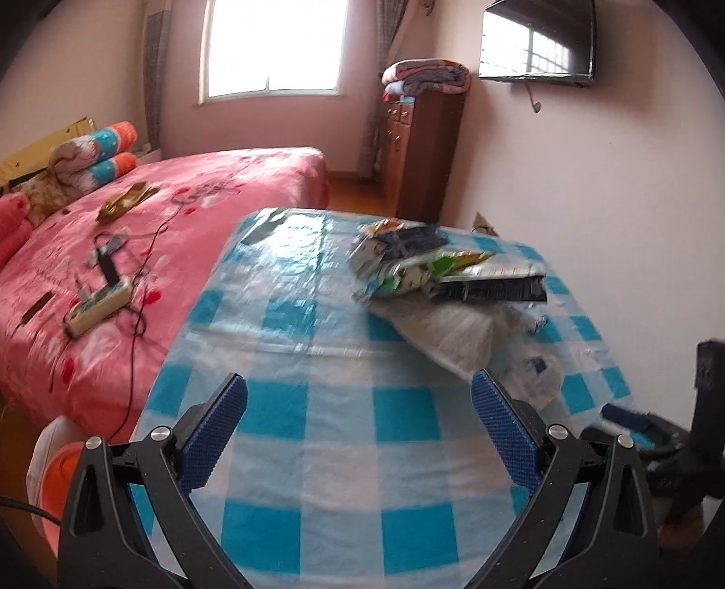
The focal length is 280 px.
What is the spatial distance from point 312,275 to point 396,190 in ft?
5.088

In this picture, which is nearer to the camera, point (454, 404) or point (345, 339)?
point (454, 404)

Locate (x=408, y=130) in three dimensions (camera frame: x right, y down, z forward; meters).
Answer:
(0.290, -0.974, 1.415)

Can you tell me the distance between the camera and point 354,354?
0.887ft

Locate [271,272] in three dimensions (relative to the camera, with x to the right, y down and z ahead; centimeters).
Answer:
(-11.4, -3.2, 35.3)

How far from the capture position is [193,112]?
6.479 ft

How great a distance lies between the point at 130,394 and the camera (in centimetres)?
27.4

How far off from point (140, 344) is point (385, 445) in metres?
0.403

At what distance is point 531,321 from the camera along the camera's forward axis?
0.311m

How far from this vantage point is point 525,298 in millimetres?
244

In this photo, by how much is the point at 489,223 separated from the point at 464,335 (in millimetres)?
1105

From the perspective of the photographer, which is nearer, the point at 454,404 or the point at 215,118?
the point at 454,404

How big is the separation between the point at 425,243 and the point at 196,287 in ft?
1.363

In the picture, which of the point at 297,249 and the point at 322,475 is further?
the point at 297,249

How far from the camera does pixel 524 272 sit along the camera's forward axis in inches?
9.67

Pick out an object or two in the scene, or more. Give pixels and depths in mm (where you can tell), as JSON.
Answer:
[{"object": "pink bed", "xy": [135, 236], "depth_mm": 618}, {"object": "blue-and-white checked table", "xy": [317, 407], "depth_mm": 220}, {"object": "wooden dresser", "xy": [422, 148], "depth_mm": 1466}, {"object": "wall", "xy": [589, 181]}, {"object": "orange-and-white bin", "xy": [54, 470]}, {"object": "crumpled white-and-blue wrapper", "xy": [536, 380], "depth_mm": 237}]

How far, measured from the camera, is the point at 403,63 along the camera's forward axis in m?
1.123

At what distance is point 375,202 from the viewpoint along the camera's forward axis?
215.1 cm
